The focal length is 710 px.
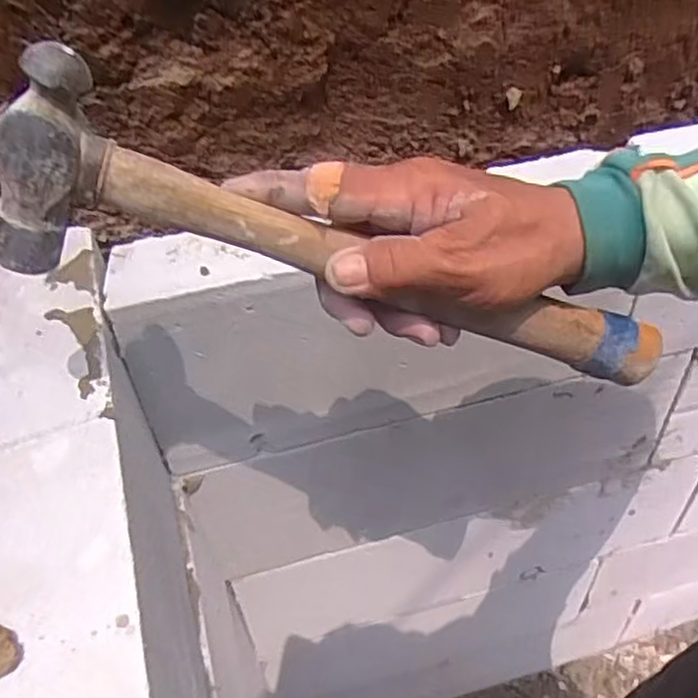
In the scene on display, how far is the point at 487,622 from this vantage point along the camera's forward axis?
995mm

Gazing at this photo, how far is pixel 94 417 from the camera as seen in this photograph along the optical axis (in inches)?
16.27

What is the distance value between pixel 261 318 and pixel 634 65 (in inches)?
14.88

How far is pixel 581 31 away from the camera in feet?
1.884

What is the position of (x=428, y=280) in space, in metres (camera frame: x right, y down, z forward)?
(0.037, -0.031, 0.325)

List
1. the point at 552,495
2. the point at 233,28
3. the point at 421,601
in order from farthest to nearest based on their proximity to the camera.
the point at 421,601, the point at 552,495, the point at 233,28

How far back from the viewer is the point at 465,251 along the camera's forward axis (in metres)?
0.317

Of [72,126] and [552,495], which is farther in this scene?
[552,495]

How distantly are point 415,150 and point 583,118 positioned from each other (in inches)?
6.01

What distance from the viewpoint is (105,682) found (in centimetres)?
30.6

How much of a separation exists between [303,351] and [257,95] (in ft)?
0.649

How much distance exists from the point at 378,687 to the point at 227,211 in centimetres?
95.5

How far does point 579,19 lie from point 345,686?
916 millimetres

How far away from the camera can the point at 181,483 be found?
0.621m

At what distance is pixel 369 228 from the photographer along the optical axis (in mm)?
345

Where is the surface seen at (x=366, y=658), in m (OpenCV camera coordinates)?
(0.025, 0.438, 0.972)

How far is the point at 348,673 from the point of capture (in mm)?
989

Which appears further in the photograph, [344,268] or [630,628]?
[630,628]

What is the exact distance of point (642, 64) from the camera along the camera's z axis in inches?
23.75

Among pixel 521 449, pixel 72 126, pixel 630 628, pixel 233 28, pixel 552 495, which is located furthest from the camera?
pixel 630 628

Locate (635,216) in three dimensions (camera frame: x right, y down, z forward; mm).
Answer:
(134, -61, 331)

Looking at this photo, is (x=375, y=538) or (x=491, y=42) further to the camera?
(x=375, y=538)

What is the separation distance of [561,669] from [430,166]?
1135 millimetres
